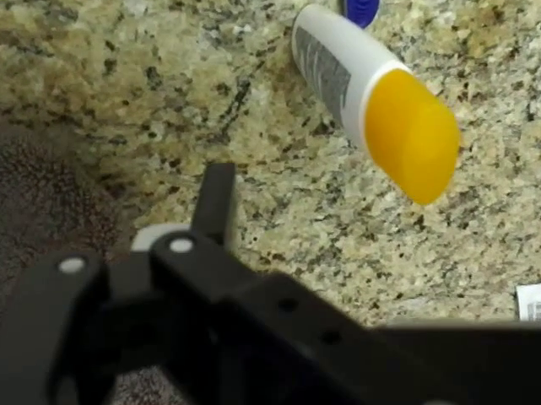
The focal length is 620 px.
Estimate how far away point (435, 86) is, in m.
0.320
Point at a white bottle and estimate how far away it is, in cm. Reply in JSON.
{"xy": [398, 122], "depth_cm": 19.1}
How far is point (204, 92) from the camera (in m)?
0.286
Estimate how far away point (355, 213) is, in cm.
34.2
